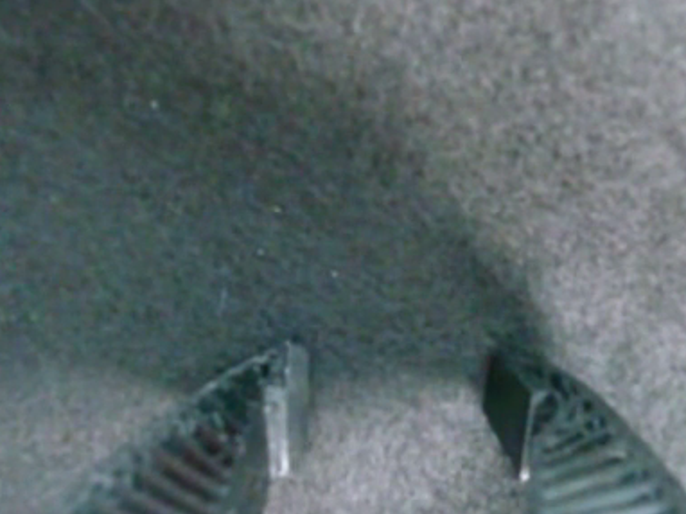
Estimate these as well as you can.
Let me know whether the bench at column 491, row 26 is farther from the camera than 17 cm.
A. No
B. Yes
A
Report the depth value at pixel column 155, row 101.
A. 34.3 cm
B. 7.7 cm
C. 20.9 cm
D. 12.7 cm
D
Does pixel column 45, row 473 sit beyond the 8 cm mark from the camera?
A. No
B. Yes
B
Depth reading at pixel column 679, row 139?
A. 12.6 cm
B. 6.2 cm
A
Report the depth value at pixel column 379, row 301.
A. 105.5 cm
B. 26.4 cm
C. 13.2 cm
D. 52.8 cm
C
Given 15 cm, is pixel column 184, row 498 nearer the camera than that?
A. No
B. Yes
B
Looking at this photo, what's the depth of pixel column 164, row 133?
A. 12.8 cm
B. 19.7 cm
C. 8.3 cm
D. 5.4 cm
A
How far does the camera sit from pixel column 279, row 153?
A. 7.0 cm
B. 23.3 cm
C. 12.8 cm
C
